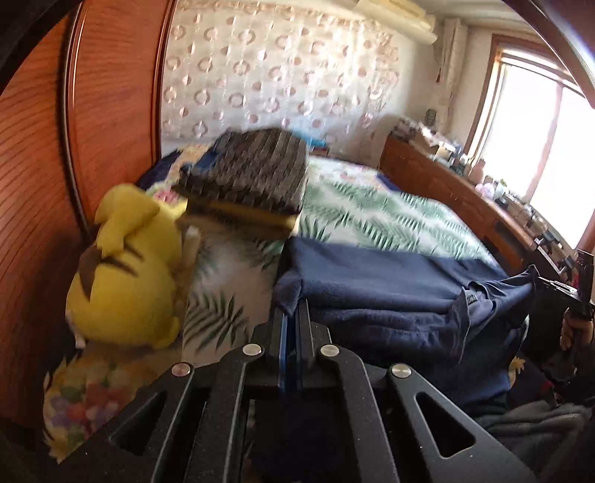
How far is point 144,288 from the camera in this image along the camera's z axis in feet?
1.112

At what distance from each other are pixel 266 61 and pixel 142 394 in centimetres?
211.3

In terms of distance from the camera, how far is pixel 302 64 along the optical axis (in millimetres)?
1460

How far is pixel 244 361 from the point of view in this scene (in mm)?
70

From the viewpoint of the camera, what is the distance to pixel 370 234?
14.35 inches

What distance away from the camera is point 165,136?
66.14 inches

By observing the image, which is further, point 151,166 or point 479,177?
point 479,177

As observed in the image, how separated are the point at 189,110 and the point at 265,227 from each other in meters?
1.957

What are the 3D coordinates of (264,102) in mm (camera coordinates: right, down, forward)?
(-230, -1273, 1662)

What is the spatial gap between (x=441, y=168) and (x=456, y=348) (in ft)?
5.869

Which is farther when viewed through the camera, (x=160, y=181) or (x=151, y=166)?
(x=151, y=166)

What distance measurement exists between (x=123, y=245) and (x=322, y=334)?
16.30 inches

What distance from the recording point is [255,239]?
307 mm

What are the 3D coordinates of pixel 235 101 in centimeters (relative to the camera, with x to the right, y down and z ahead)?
(-47.4, -126.9, 161.1)

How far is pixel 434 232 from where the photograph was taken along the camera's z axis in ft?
1.439

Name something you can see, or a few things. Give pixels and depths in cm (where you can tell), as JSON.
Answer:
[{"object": "navy shirt", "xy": [389, 285]}, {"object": "wooden wardrobe", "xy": [55, 166]}, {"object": "yellow plush", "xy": [126, 274], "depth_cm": 31.3}]

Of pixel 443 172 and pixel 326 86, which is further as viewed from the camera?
pixel 326 86

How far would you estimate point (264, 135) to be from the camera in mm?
423
